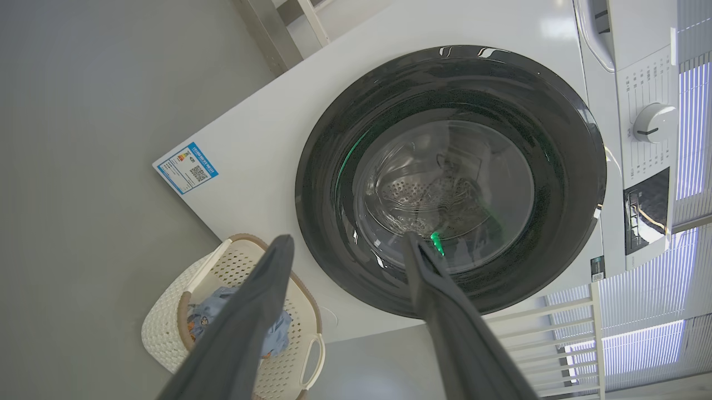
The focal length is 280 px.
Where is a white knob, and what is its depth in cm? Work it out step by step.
Location: (654, 121)
Edges: (654, 103), (654, 143)
Size in the image = 143 − 103 = 40 px
Physical size ≈ 5.4 cm
Distance = focal length × physical size / size in the image = 280 × 5.4 / 40 = 37.8 cm
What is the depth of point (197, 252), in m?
0.524
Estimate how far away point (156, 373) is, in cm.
39.2
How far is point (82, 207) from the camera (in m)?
0.382
